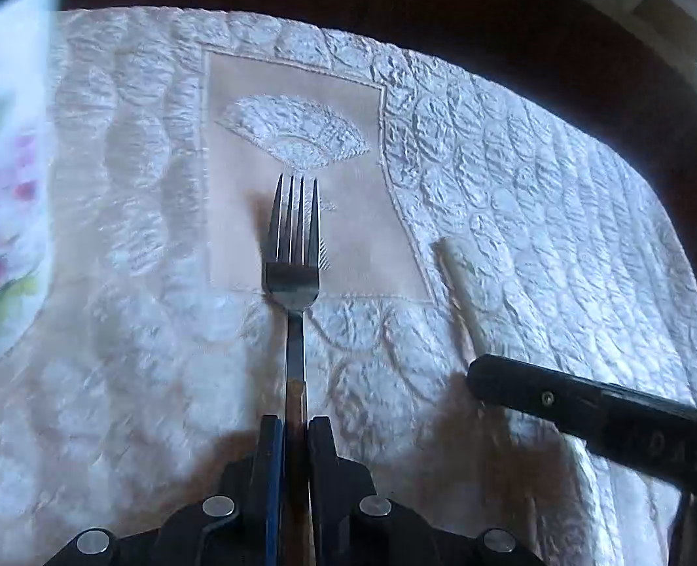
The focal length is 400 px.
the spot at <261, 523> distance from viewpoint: 2.7 in
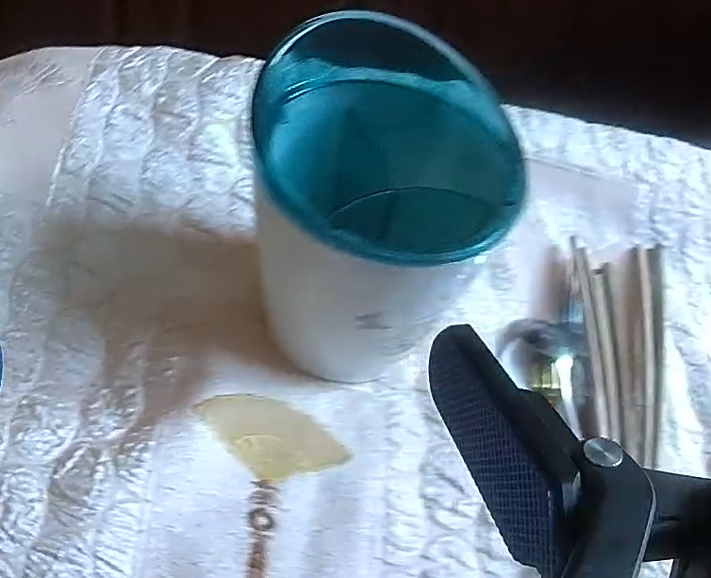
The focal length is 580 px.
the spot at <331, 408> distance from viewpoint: 11.6 in
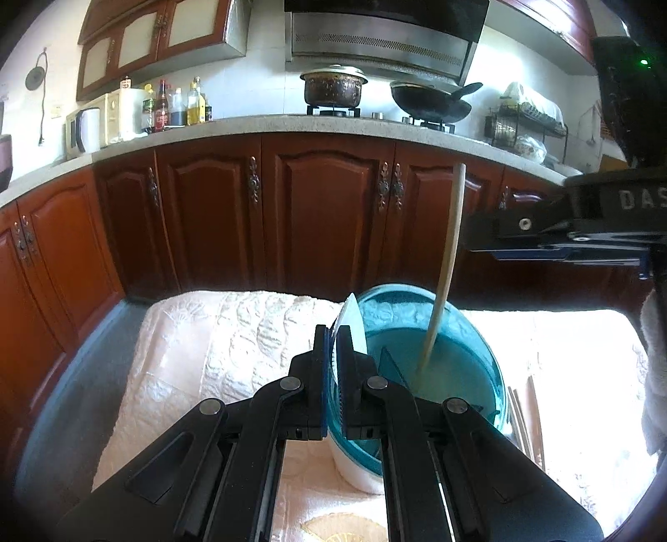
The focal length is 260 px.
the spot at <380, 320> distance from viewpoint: 6.5 in
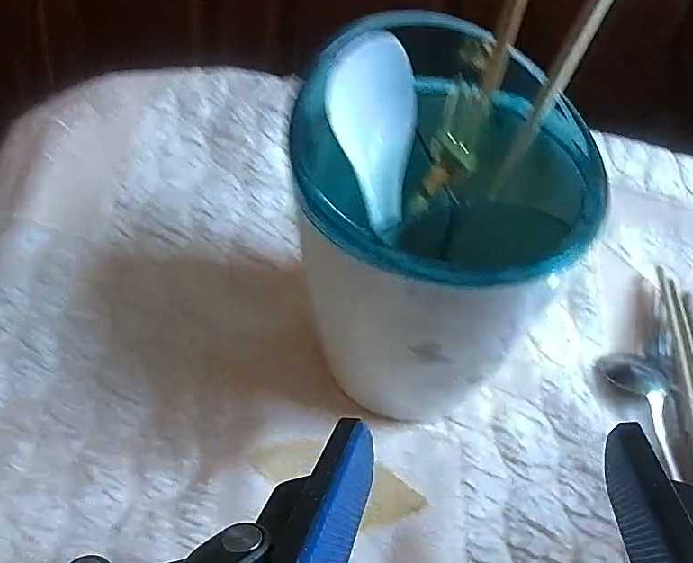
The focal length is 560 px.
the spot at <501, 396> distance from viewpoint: 10.5 in
